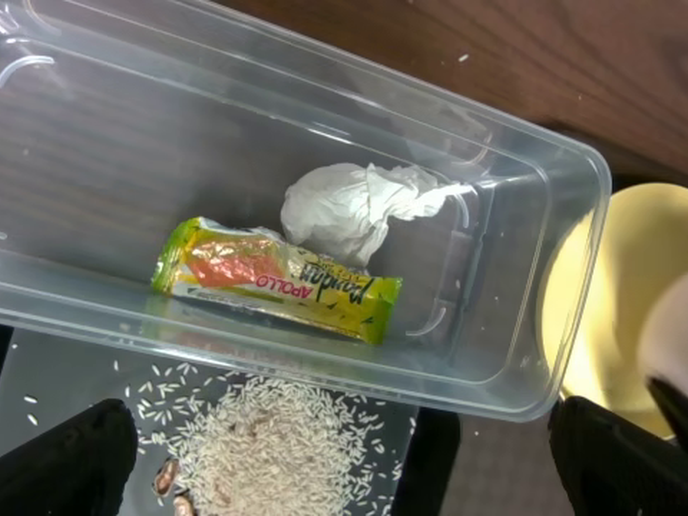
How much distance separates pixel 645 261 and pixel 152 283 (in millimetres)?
344

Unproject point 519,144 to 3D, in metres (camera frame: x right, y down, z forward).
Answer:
(0.085, -0.055, 0.226)

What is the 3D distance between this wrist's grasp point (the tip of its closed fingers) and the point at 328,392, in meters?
0.21

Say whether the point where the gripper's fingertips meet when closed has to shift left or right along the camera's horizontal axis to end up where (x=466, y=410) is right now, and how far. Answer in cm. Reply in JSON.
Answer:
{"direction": "right", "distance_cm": 5.6}

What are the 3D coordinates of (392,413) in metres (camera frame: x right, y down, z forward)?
(0.032, 0.103, 0.309)

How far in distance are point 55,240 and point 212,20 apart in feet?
0.52

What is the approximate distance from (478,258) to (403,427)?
12.4 cm

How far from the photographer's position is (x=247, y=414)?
28.5 centimetres

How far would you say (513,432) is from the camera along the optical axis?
0.33m

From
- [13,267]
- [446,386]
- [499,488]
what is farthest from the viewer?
[499,488]

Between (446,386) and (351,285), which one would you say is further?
(351,285)

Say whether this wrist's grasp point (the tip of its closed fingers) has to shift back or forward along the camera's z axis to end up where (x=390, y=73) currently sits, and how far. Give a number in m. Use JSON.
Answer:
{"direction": "forward", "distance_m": 0.097}

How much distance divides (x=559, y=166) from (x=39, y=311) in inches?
9.37

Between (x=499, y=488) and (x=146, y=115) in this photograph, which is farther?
(x=499, y=488)

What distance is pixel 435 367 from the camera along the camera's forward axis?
265mm

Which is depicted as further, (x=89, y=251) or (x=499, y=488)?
(x=499, y=488)

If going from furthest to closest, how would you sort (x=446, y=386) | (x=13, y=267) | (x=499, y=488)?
(x=499, y=488) > (x=13, y=267) > (x=446, y=386)

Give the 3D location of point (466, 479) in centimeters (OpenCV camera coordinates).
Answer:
(8.6, 15.5, 32.5)

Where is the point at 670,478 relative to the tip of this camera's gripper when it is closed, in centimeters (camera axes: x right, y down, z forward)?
(4.7, -0.3, -3.1)

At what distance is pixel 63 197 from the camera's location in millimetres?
257

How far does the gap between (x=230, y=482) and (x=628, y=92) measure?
39.0 cm

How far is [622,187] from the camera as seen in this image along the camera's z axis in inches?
13.65

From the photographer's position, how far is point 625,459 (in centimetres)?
7.3

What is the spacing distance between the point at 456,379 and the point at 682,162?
272mm

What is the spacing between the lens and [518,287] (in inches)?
10.15

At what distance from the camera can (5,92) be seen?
24.7 cm

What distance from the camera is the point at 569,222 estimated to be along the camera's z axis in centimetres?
22.9
